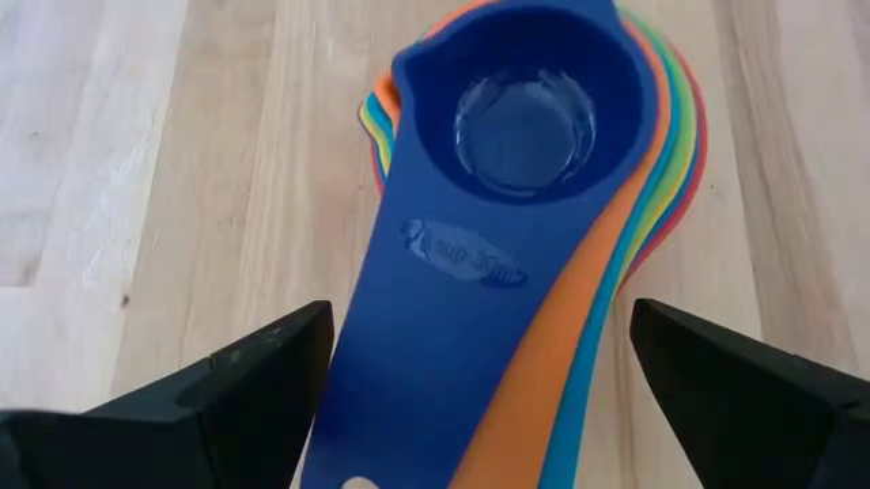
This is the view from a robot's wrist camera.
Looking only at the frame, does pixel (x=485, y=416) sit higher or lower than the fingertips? lower
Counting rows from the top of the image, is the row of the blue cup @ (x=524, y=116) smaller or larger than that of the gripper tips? smaller
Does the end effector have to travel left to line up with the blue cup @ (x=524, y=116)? no
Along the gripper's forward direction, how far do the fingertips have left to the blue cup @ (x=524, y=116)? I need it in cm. 2.0 centimetres
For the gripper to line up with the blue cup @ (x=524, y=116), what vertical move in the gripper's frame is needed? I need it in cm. up by 4.9 centimetres
